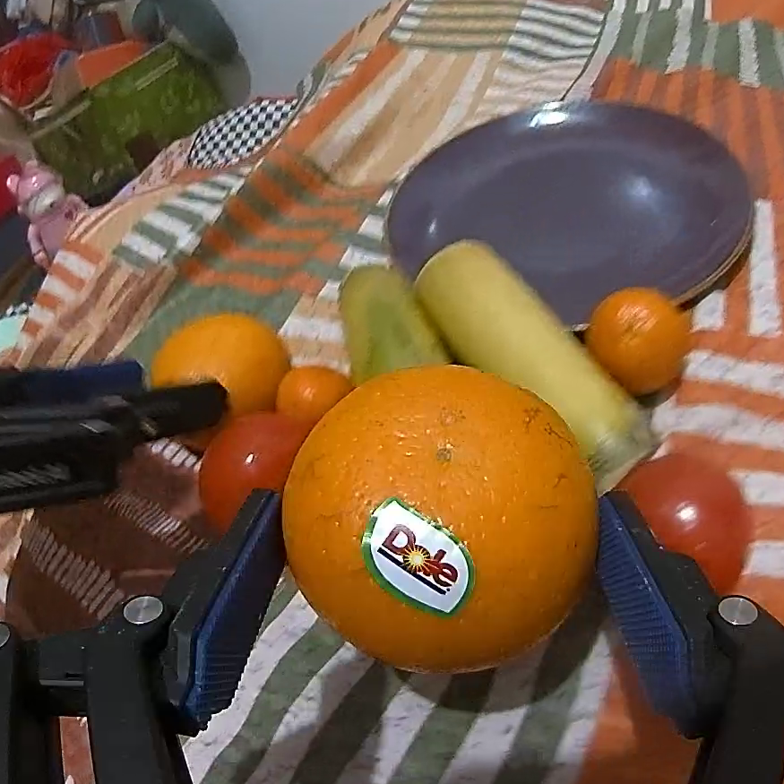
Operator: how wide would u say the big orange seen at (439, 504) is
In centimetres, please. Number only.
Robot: 5.9
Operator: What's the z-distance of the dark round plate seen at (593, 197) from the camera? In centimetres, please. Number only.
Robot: 28.7
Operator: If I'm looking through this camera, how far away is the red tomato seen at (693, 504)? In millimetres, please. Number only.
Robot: 127
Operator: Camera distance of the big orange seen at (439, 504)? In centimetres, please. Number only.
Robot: 9.0
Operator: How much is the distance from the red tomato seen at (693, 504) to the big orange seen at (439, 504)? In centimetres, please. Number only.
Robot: 7.6
